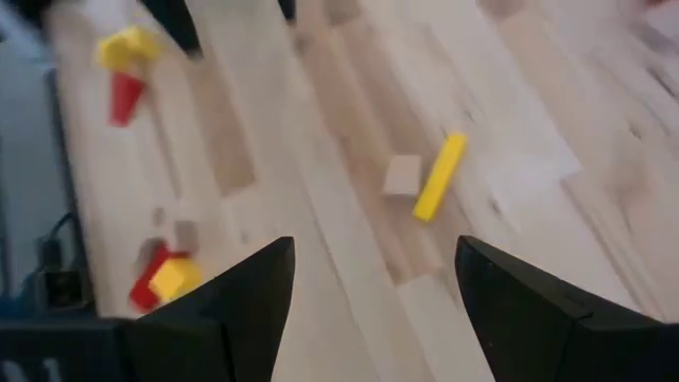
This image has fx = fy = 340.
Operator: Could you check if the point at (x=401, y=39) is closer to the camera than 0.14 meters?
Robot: no
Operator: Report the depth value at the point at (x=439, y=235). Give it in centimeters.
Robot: 29.2
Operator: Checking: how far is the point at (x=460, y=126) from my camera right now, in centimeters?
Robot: 30.3
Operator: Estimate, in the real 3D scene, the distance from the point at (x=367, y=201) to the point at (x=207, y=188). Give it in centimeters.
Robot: 17.7
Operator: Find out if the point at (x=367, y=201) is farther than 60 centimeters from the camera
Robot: no
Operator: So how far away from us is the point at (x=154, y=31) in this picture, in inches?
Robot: 17.1
